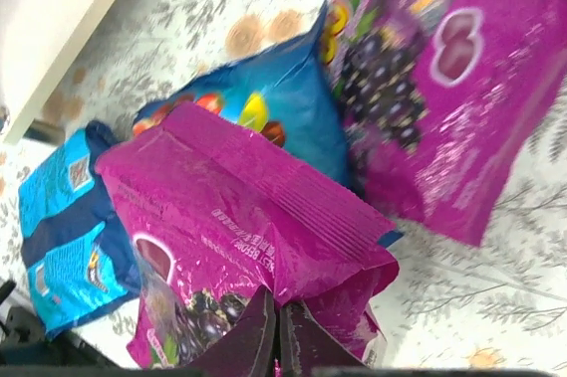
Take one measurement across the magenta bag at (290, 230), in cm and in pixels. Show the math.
Actual span ≈ 9.7 cm
Edge pixels: (130, 236), (393, 227)
Span in the image = √((393 - 130)² + (236 - 227)²) = 263 px
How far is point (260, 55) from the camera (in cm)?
28.9
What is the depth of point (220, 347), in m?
0.089
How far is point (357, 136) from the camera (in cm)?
26.1
